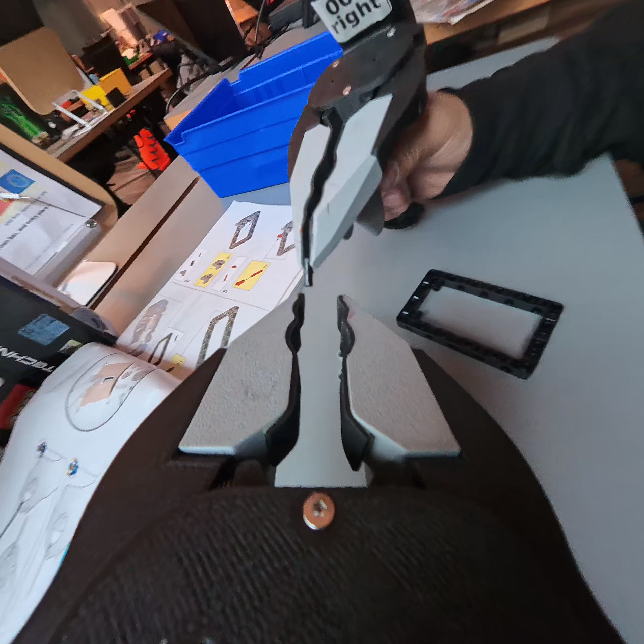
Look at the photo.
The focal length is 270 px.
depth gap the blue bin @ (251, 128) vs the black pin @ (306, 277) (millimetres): 183
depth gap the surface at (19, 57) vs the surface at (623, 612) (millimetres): 1080
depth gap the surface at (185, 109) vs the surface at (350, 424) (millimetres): 535
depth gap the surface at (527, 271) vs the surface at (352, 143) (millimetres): 48
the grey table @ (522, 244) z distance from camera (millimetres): 211
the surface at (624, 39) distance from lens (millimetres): 187
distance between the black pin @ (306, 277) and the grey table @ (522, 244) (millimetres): 179
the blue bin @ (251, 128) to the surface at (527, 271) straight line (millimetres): 344
